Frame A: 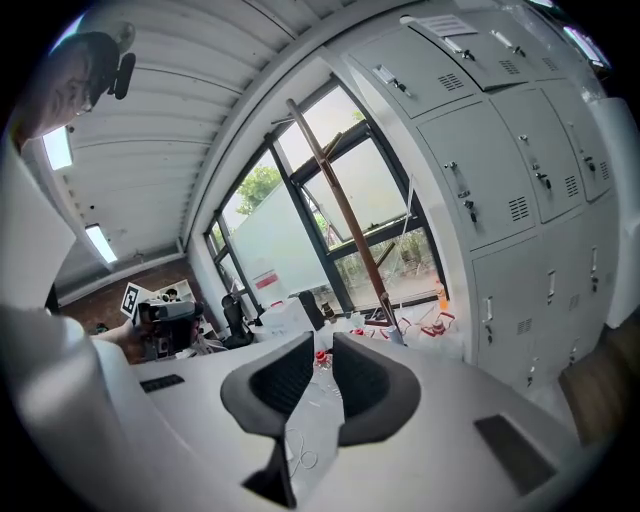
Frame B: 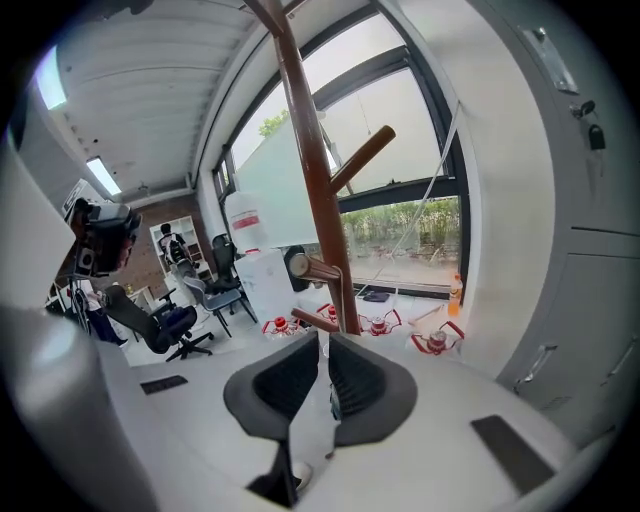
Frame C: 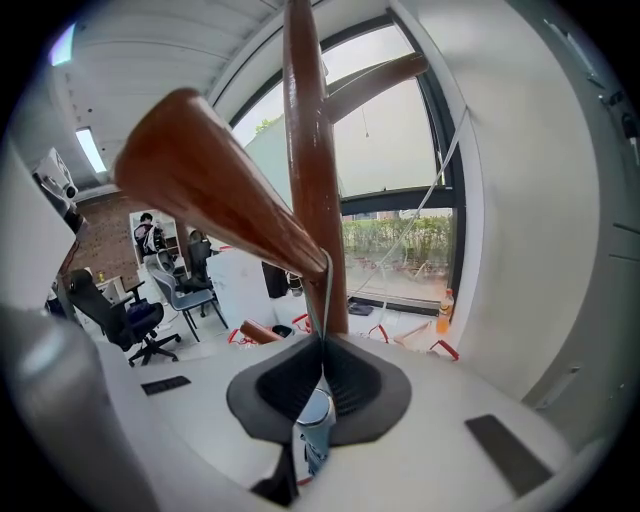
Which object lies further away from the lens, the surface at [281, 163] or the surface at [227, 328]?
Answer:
The surface at [227, 328].
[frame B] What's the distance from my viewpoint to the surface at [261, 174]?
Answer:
Around 1.76 m.
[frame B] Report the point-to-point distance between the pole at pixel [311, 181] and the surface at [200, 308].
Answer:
Around 3.70 m.
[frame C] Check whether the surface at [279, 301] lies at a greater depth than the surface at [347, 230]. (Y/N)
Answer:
Y.
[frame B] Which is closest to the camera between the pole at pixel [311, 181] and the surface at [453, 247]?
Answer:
The pole at pixel [311, 181].
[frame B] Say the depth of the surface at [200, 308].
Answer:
Around 2.62 m.
